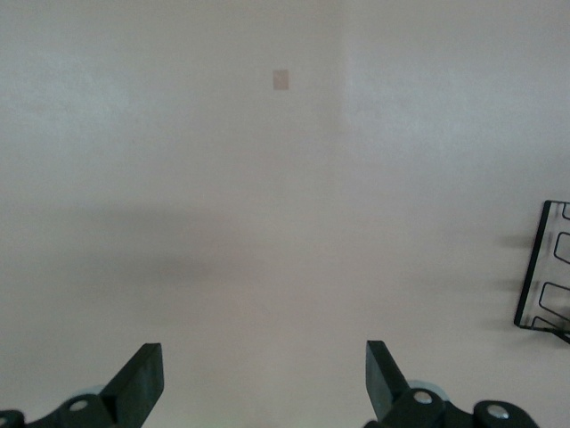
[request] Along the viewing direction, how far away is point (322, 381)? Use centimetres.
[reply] 62.4
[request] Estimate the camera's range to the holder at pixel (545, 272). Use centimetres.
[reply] 58.9
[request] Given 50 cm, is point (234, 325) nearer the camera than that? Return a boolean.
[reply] false
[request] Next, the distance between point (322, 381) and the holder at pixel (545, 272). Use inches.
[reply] 17.0
